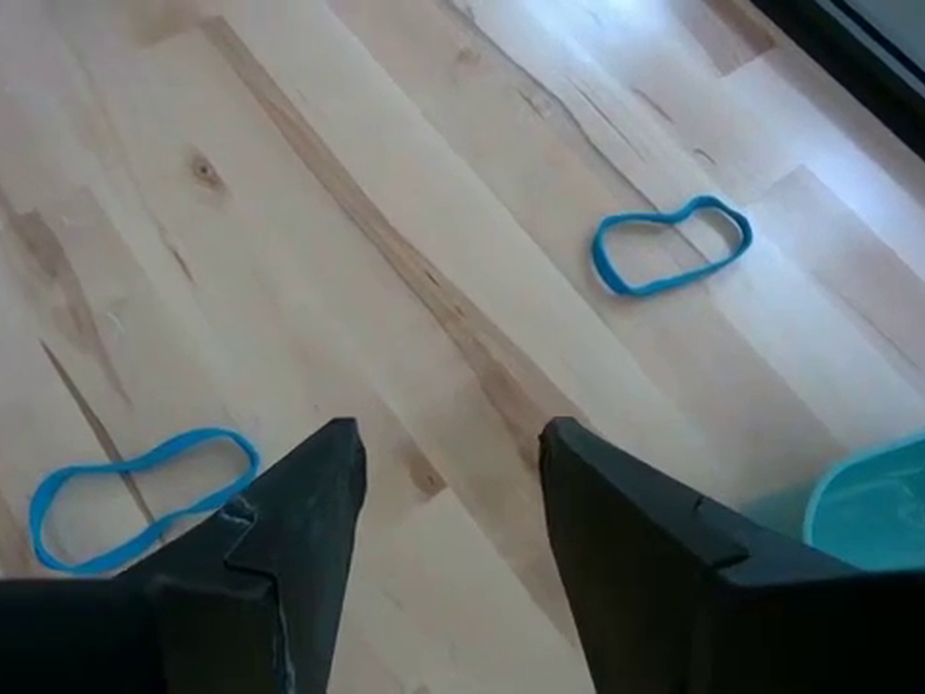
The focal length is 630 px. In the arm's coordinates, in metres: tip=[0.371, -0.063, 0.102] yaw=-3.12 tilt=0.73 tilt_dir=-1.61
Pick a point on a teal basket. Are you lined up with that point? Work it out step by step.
Teal basket: pixel (873, 517)
Going straight down, the gripper lands at: (416, 516)
Gap right in the image ≈ 0.166 m
Gap up in the image ≈ -0.001 m
Image right, in the arm's axes = (cos(yaw), sin(yaw)) = (cos(-3.12), sin(-3.12)) = (-1.000, -0.022)
Image up, in the arm's axes = (-sin(yaw), cos(yaw)) = (0.022, -1.000)
Move = gap right * image right + gap up * image up = 0.166 * (-1.000, -0.022) + (-0.001) * (0.022, -1.000) = (-0.166, -0.003) m
New position = tip + move = (0.371, -0.063) + (-0.166, -0.003) = (0.205, -0.066) m
Distance to move = sqrt((-0.166)^2 + (-0.003)^2) = 0.166 m
Lined up (within 0.02 m)? 0.166 >= 0.02, so no
